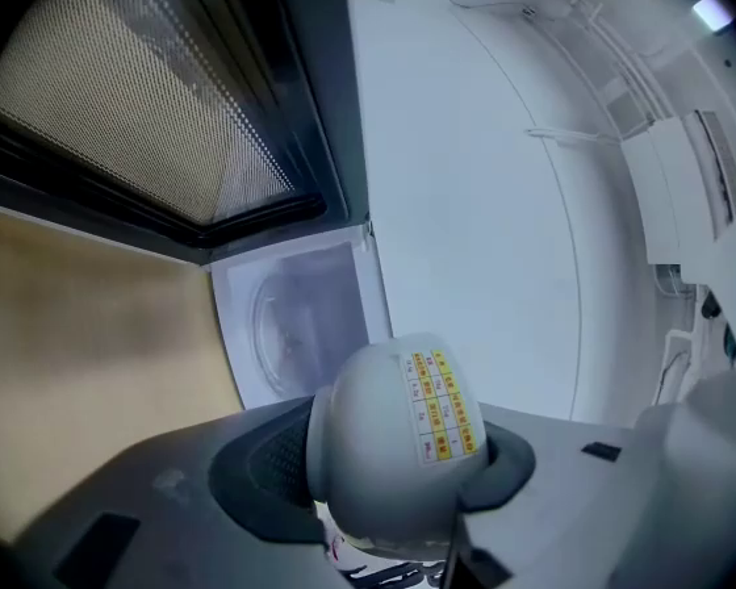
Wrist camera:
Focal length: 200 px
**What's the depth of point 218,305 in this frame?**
Maybe 0.229 metres.

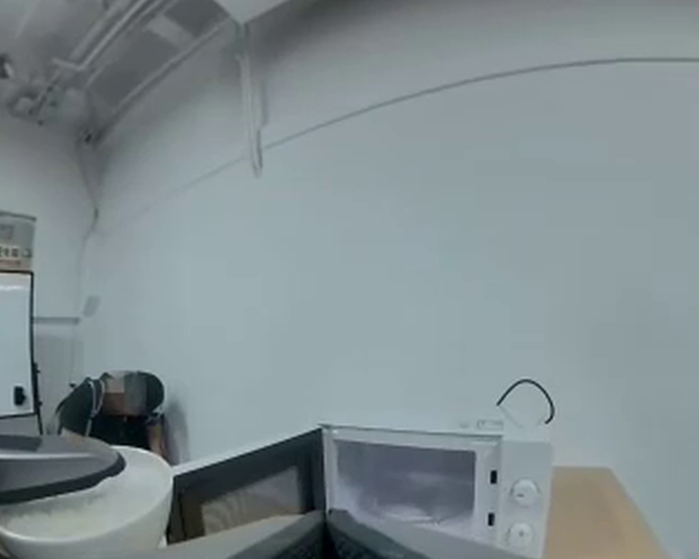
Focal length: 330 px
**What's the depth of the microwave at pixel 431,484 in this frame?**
Maybe 0.523 metres.

